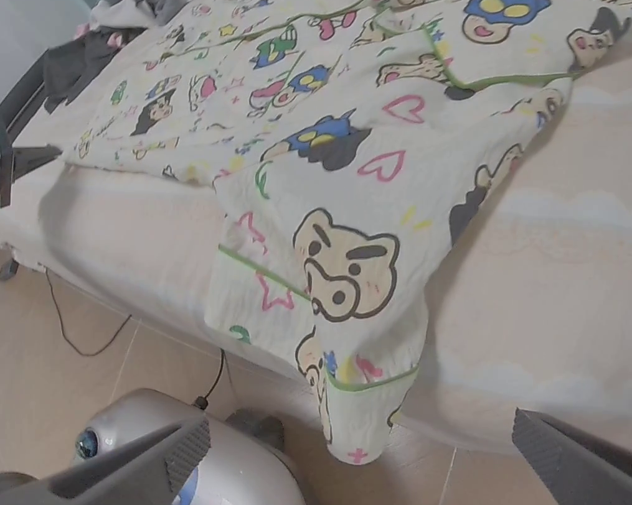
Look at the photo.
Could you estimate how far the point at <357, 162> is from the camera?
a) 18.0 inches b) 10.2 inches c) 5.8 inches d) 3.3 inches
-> c
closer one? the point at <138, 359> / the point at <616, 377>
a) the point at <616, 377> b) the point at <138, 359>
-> a
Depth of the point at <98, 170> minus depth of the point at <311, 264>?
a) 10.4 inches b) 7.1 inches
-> b
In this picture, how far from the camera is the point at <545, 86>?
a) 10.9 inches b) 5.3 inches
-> b
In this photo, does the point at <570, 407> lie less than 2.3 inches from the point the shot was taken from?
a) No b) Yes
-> a
